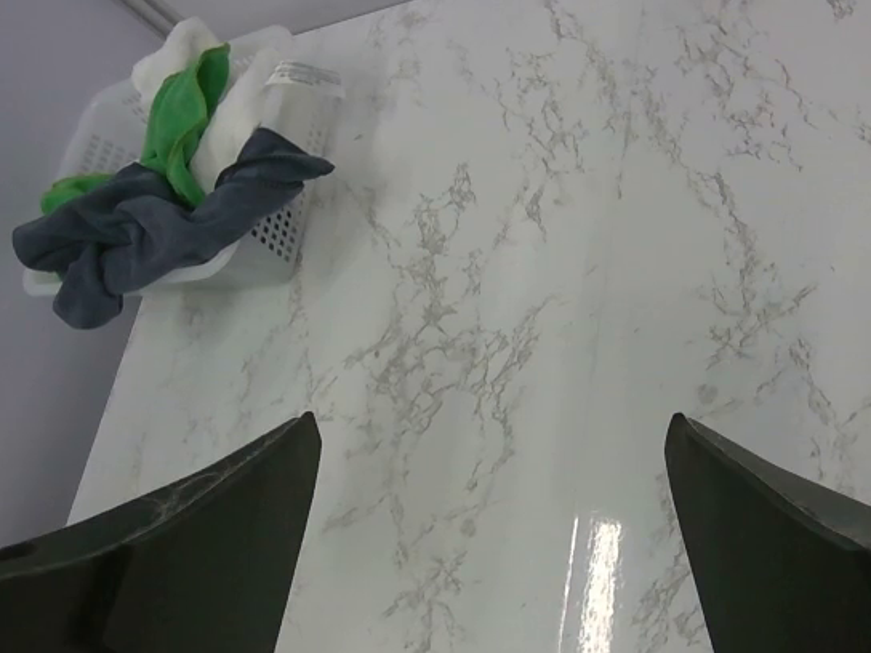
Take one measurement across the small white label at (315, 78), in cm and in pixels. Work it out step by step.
Actual size ≈ 6.1 cm
Edge pixels: (274, 71), (342, 84)
Size in the image = √((342 − 274)² + (84 − 71)²) = 69 px
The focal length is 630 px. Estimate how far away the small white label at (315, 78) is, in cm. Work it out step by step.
Distance = focal length × actual size / size in the image = 630 × 6.1 / 69 = 55.7 cm
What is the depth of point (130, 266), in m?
0.547
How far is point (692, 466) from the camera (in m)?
0.133
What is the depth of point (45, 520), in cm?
72.5
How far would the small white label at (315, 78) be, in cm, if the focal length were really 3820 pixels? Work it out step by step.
Distance = focal length × actual size / size in the image = 3820 × 6.1 / 69 = 337.7 cm
